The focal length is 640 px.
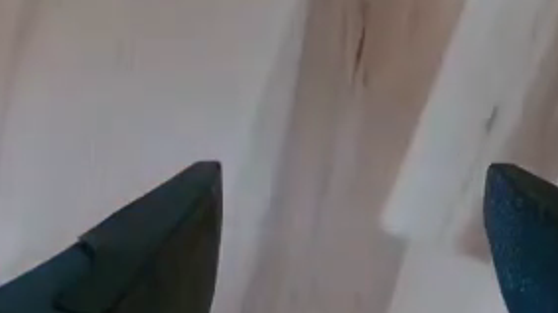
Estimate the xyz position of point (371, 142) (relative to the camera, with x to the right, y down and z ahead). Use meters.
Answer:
(0.027, -0.004, 0.186)

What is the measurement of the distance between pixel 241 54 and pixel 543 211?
10.9 cm

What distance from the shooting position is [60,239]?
200 mm

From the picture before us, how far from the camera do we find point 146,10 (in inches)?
6.91

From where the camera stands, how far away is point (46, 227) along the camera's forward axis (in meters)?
0.199

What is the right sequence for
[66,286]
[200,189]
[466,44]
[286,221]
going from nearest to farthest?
[66,286], [200,189], [466,44], [286,221]

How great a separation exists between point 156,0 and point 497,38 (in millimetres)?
96

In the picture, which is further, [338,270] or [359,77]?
[338,270]

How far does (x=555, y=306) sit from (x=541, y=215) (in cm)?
1.2

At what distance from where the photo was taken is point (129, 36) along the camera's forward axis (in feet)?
0.585

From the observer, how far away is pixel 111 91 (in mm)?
184

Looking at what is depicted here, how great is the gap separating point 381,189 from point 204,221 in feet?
0.353

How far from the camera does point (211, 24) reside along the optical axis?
6.93 inches

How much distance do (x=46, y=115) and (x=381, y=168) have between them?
9.9 cm

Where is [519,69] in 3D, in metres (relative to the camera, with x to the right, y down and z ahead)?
(0.068, -0.025, 0.176)

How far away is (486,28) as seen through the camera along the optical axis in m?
0.173

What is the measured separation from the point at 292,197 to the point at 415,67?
53 millimetres

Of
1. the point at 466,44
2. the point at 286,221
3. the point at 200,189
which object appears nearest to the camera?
the point at 200,189

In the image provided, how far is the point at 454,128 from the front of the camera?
183 mm

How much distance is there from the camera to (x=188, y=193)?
9.1 cm

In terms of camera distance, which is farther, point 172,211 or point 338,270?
point 338,270

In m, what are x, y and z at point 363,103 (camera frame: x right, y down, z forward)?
(0.024, -0.015, 0.182)
